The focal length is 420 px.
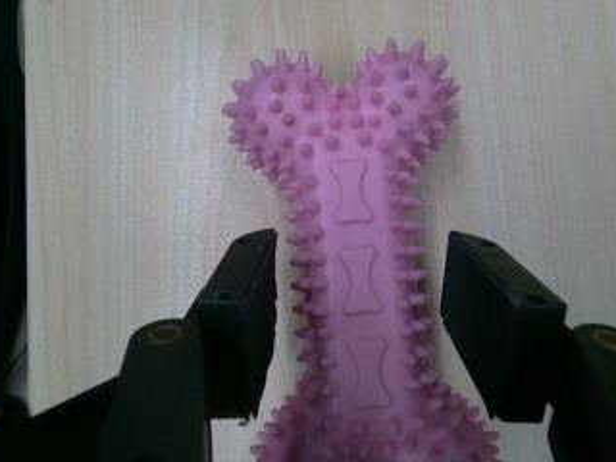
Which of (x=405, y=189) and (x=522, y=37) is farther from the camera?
(x=522, y=37)

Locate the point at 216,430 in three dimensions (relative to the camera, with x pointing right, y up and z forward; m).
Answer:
(-0.023, -0.050, 0.106)

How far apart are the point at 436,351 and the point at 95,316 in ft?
0.327

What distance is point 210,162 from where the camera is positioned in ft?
0.427

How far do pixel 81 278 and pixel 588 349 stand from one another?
13.1 cm

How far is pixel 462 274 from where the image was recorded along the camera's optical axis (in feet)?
0.277

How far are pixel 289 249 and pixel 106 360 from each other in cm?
6.7

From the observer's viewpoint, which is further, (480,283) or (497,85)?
(497,85)

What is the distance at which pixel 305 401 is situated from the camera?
8.9 cm

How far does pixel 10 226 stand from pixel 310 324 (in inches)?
7.41

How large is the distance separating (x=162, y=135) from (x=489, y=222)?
10.3cm

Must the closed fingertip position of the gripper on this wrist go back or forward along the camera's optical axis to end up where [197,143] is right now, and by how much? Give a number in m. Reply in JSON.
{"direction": "forward", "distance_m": 0.019}

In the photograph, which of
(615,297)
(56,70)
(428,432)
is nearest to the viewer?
(428,432)

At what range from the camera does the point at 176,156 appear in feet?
0.430

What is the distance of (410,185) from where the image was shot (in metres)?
0.100

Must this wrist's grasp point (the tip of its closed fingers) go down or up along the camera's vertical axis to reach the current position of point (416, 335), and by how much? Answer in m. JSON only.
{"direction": "down", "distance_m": 0.017}

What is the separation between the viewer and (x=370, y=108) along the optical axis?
98 mm

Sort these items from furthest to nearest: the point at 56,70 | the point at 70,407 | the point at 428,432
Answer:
the point at 56,70
the point at 428,432
the point at 70,407

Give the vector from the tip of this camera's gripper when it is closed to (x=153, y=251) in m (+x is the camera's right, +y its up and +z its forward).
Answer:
(-0.059, 0.000, 0.017)

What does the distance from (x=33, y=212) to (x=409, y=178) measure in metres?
0.115

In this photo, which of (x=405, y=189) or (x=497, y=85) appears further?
(x=497, y=85)

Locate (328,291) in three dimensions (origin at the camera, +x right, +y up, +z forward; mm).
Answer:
(5, -14, 96)

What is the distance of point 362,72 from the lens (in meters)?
0.095

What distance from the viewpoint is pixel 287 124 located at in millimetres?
98

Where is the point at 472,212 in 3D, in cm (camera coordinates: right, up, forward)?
(4.9, 0.5, 12.2)

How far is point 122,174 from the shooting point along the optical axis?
0.432 feet

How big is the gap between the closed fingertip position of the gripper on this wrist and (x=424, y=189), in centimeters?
3.2
